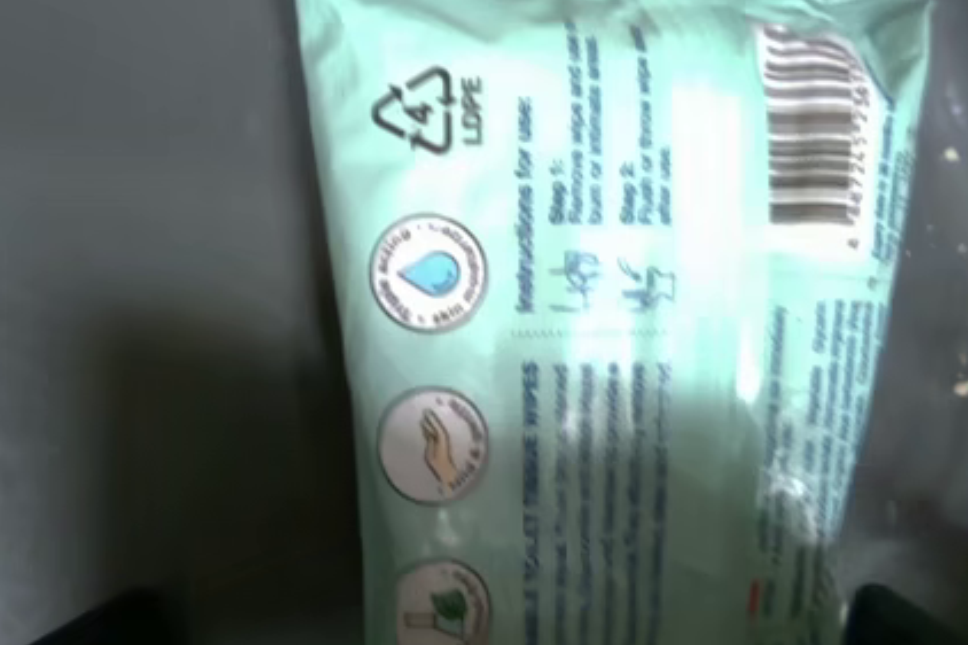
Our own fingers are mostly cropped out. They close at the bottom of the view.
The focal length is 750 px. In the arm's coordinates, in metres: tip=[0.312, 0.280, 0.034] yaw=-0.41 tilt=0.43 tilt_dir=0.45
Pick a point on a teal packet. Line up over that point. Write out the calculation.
Teal packet: pixel (613, 120)
Going straight down, the gripper lands at: (483, 629)
Error right in the picture ≈ 0.010 m
Error up in the picture ≈ 0.061 m
Picture right, in the arm's axes = (cos(yaw), sin(yaw)) = (cos(-0.41), sin(-0.41)) = (0.917, -0.399)
Picture up, in the arm's axes = (-sin(yaw), cos(yaw)) = (0.399, 0.917)
Move = error right · picture right + error up · picture up = 0.010 · (0.917, -0.399) + 0.061 · (0.399, 0.917) = (0.034, 0.052) m
Target = tip + move = (0.312, 0.280) + (0.034, 0.052) = (0.346, 0.332) m
Distance to move = √(0.034² + 0.052²) = 0.062 m
Already lined up (within 0.02 m)? 0.062 ≥ 0.02, so no
